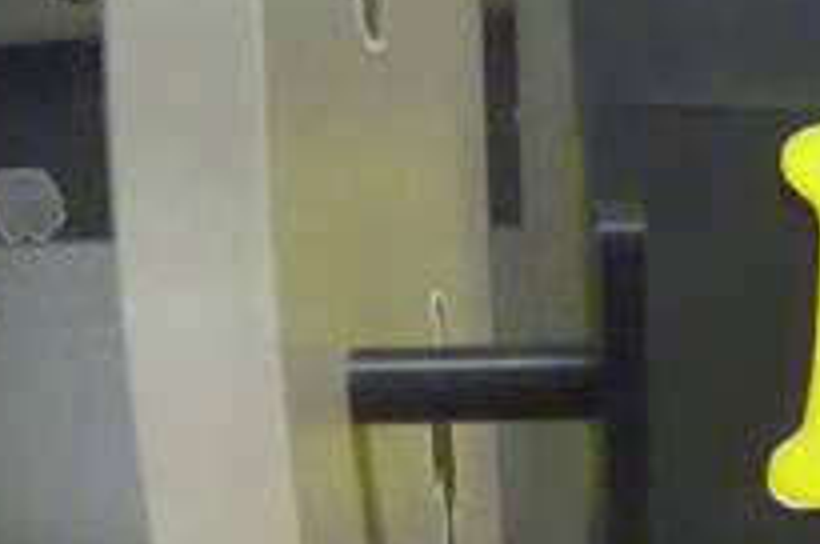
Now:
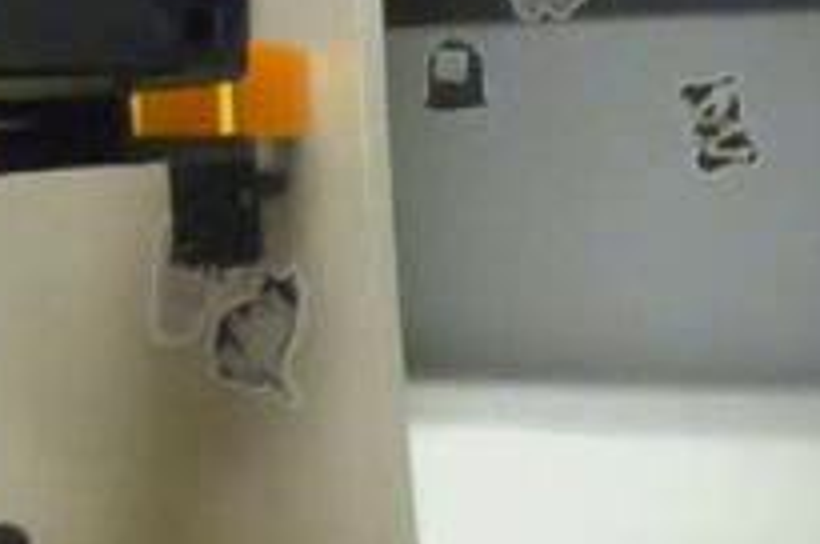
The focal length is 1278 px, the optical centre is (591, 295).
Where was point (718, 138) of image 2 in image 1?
hidden
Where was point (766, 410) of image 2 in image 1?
out of view
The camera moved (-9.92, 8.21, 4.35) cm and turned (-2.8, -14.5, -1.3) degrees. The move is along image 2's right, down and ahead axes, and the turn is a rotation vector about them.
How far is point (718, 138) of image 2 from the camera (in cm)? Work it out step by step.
Same point in image 1: hidden, so can't triangulate
Estimated depth ≈ 58.8 cm
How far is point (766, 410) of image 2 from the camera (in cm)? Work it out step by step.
Same point in image 1: out of view, so can't triangulate
Estimated depth ≈ 55.9 cm
